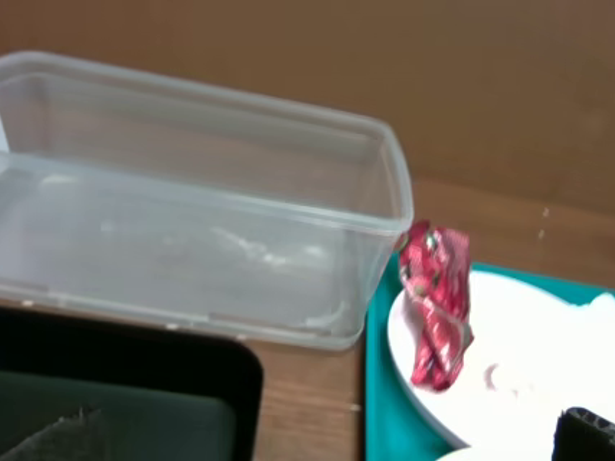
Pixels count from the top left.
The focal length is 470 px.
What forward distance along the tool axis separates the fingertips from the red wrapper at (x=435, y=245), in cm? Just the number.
25.0

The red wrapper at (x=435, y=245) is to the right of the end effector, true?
yes

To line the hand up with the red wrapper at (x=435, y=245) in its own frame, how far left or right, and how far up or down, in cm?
7.7 to the right; 7.2 down

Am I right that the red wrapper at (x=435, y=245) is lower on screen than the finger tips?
no

